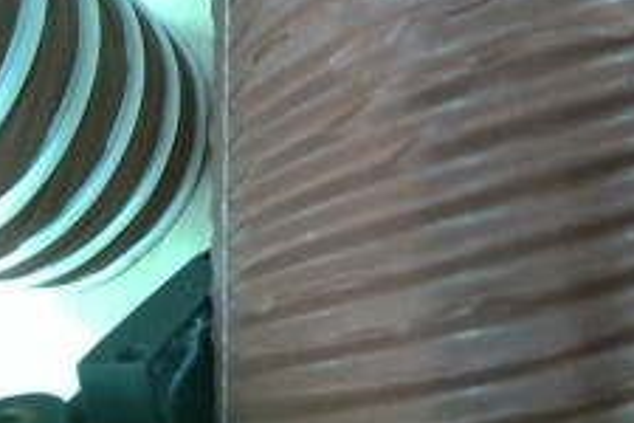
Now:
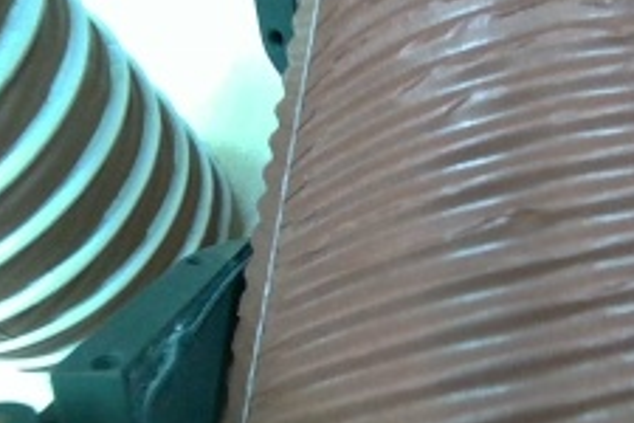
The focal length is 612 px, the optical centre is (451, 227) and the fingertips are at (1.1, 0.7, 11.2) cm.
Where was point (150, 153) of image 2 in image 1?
[92, 52]
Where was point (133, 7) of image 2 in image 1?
out of view
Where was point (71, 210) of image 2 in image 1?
[6, 131]
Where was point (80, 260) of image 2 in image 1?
[32, 184]
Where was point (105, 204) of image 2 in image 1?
[46, 119]
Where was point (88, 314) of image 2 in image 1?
[57, 237]
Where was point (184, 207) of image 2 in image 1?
[146, 107]
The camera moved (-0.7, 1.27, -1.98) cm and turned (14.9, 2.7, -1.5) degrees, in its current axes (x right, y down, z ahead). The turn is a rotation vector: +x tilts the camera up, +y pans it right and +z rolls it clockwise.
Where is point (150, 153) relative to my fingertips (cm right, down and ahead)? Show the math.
In image 1: (92, 52)
Lens distortion: small
Without the rotation = (92, 52) rotated by (-14.9, -2.7, 1.5) degrees = (71, 204)
Disparity in x = 71 - 150 = -79 px
Pixels from centre = 71 - 451 = -380 px
Depth = (focal length · move right - pixels from centre · move ahead) / disparity = (612 · (-0.7) - (-380) · (-1.98)) / (-79) = (-428.4 - 752.4) / (-79) = -1180.8 / (-79) = 14.9 cm
Right of the camera = (x - centre x) · depth / focal length = (150 - 451) · 14.9 / 612 = -7.3 cm
Down from the camera = (y - centre y) · depth / focal length = (153 - 227) · 14.9 / 612 = -1.8 cm
From the fingertips = (right, down, depth) - fingertips = (-7.3, -1.8, 14.9) - (1.1, 0.7, 11.2) = (-8.4, -2.5, 3.7) cm
Is that point where the fingertips would close? no
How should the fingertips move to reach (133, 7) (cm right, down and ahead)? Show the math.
In image 1: out of view, so can't triangulate
Depth ≈ 24.2 cm
Right of the camera ≈ -12.7 cm
Down from the camera ≈ -8.8 cm
From the fingertips = (right, down, depth) - fingertips = (-12.7, -8.8, 24.2) - (1.1, 0.7, 11.2) = (-13.8, -9.5, 13.0) cm
Is that point where the fingertips would close? no
